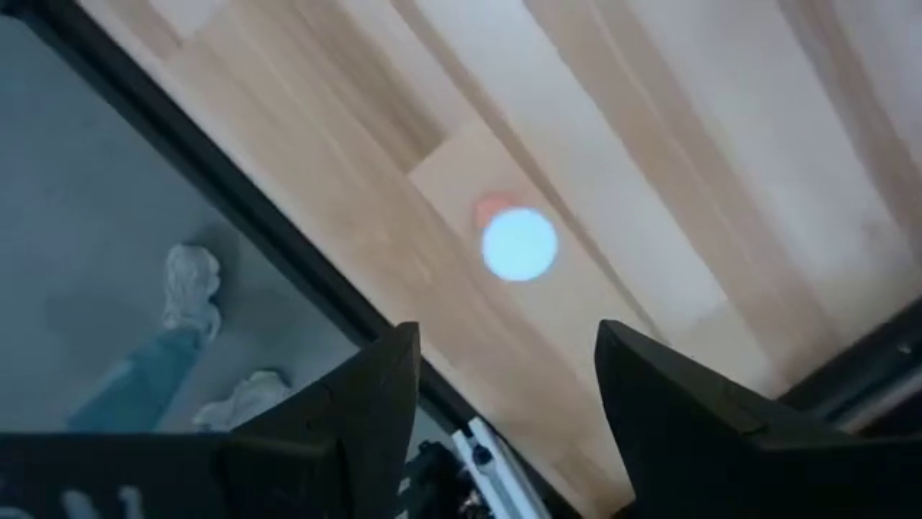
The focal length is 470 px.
How far ahead of the fingertips is the white-capped orange bottle, measured along the gripper's pointing direction?
A: 4.4 inches
B: 2.3 inches
Answer: B: 2.3 inches
pointing at the white-capped orange bottle: required horizontal and vertical move
Answer: Right: 0.4 inches and up: 0.2 inches.
